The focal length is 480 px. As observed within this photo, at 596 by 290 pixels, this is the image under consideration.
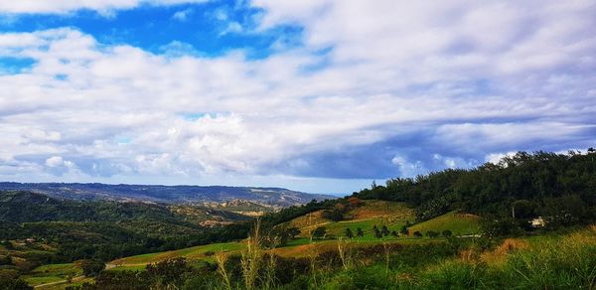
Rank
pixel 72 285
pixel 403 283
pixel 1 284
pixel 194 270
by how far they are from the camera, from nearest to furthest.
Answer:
1. pixel 403 283
2. pixel 194 270
3. pixel 1 284
4. pixel 72 285

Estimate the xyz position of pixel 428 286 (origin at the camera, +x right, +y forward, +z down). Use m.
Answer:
(2.81, 10.30, 3.04)

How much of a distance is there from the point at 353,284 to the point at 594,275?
192 inches

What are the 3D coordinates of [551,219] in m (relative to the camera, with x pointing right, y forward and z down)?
(32.13, 60.69, 9.49)

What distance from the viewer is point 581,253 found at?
32.4ft

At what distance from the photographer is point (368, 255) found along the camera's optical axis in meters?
31.8

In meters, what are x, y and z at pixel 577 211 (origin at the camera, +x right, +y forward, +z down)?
(40.72, 69.81, 9.62)

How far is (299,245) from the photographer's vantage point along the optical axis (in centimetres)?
7300

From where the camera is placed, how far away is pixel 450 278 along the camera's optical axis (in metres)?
10.2

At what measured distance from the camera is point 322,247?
176 feet

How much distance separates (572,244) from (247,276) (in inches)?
306

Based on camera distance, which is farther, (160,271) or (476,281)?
(160,271)

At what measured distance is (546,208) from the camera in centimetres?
7869

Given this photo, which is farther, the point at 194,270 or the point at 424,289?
the point at 194,270

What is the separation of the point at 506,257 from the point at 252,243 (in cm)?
694

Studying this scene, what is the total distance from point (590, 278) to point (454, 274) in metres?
2.50

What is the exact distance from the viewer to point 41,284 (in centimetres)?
6400

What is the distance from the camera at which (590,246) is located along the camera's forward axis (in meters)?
10.2

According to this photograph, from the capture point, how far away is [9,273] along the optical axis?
65000 millimetres

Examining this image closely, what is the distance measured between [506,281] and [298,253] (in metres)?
52.4

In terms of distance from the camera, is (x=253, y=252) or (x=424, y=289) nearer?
(x=253, y=252)

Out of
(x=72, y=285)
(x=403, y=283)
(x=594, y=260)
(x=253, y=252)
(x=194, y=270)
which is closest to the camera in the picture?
(x=253, y=252)

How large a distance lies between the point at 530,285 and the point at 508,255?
2793 millimetres
